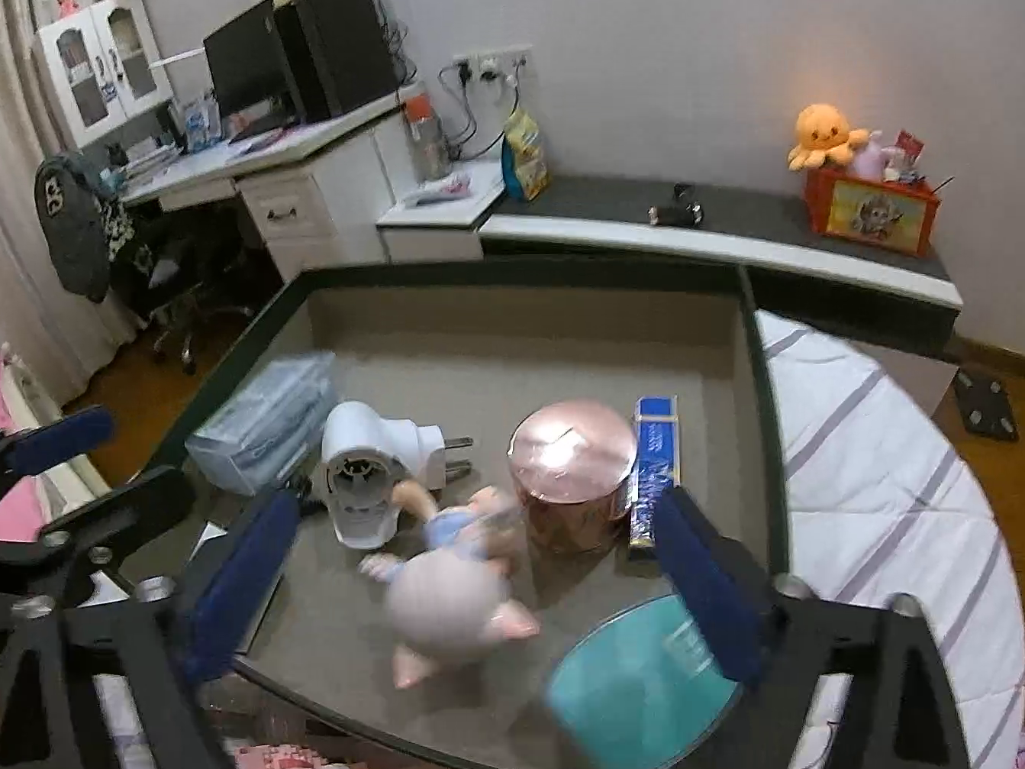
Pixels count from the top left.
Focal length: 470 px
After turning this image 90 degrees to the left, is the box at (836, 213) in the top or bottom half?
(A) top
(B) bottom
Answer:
(A) top
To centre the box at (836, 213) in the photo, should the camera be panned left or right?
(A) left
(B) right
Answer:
(B) right
